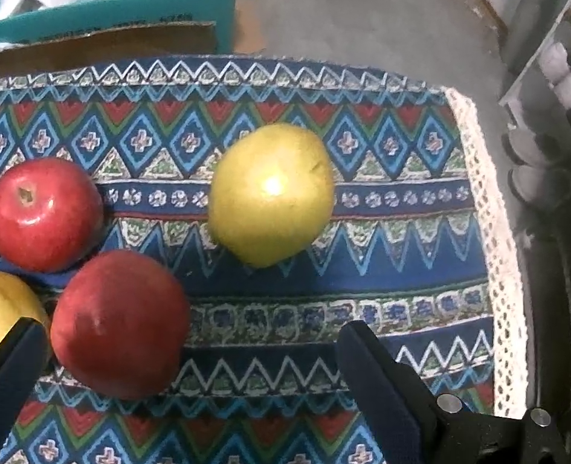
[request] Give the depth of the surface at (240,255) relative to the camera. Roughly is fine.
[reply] Maybe 8 inches.
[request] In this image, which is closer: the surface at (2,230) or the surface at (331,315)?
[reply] Should be the surface at (2,230).
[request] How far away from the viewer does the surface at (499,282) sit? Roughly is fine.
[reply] Somewhere near 9 inches.
